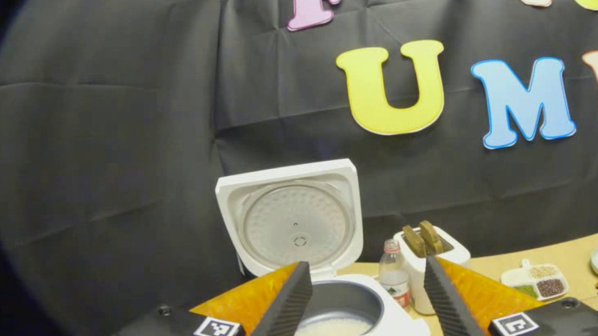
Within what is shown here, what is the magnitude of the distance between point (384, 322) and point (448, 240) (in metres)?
0.322

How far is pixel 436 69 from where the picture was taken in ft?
2.210

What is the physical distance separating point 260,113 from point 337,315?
30.85 inches

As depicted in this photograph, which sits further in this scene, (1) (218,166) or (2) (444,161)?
(1) (218,166)

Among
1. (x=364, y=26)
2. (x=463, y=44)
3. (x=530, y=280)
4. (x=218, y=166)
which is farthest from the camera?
(x=218, y=166)

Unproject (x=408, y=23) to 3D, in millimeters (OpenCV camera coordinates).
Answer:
(348, -565, 695)

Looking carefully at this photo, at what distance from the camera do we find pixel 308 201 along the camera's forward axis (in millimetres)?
467

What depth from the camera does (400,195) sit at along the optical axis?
0.800 metres

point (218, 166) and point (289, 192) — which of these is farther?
point (218, 166)

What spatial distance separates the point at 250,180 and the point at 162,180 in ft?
1.730

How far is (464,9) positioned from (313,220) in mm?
907

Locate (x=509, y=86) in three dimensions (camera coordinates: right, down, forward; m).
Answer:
(0.655, -0.293, 0.575)

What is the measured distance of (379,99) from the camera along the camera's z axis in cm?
76.8

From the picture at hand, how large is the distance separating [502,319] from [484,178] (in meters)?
0.802

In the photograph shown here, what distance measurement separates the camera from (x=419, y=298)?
0.481m

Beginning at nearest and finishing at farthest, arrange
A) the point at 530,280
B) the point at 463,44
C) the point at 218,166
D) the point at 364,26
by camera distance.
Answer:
the point at 530,280
the point at 463,44
the point at 364,26
the point at 218,166

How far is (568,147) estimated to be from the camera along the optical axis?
1.638 feet

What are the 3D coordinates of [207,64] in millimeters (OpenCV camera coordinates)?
(-415, -475, 969)

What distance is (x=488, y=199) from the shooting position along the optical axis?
670 mm

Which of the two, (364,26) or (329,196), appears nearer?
(329,196)

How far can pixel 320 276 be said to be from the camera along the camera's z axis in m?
0.509

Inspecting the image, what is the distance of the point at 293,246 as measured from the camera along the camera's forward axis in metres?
0.497

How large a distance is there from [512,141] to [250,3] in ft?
4.101
